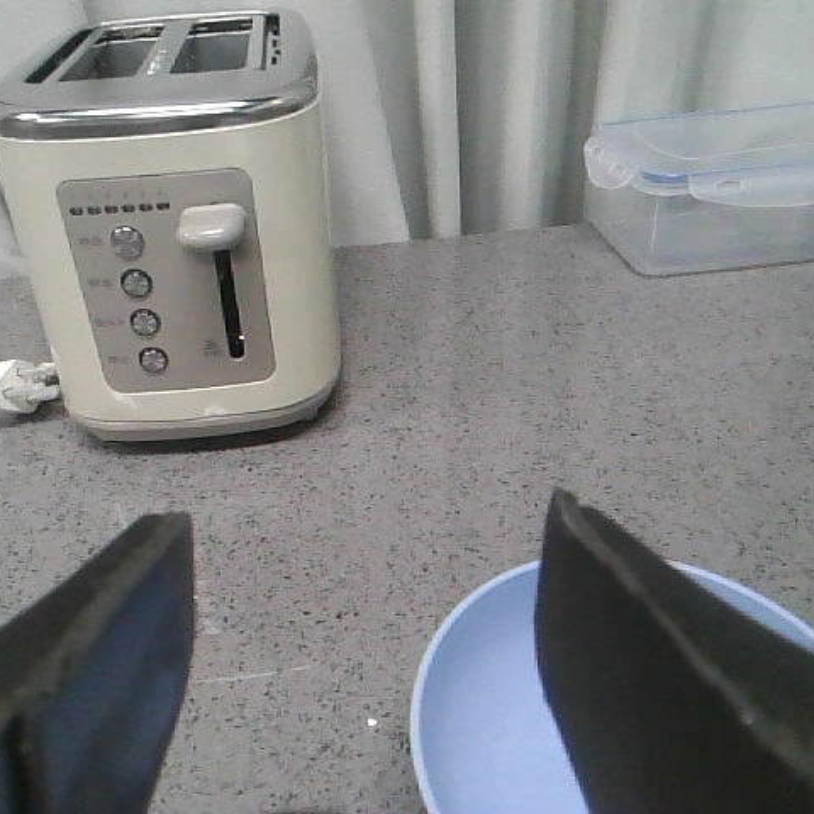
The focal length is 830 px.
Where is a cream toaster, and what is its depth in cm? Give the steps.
Position in the image: (158, 143)
Edge pixels: (19, 240), (327, 214)
Span in the image = √((327 − 19)² + (240 − 214)²) = 309 px
Real span ≈ 14.0 cm
Distance from the camera = focal length × real span ÷ span in the image = 830 × 14.0 ÷ 309 = 37.6 cm
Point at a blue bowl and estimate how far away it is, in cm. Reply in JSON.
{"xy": [489, 755], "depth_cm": 27.4}
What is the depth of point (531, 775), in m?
0.278
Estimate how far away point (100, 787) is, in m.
0.081
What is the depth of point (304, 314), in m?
0.410
